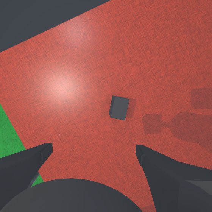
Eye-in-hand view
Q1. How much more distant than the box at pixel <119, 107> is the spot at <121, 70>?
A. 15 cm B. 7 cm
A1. B. 7 cm

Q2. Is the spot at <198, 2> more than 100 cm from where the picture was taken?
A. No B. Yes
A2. A. No

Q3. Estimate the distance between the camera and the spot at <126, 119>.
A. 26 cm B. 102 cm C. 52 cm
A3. C. 52 cm

